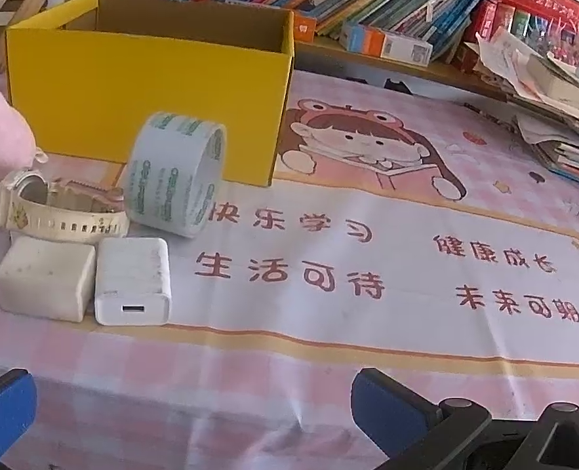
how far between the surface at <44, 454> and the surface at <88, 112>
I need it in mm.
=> Approximately 272 mm.
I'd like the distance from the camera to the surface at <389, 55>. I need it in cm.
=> Approximately 73.9 cm.
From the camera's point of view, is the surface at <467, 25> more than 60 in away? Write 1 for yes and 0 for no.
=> 0
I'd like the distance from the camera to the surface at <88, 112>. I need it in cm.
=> Approximately 37.5 cm.
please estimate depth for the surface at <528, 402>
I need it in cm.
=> Approximately 28.6 cm.
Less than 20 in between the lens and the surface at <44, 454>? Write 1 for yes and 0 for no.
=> 1
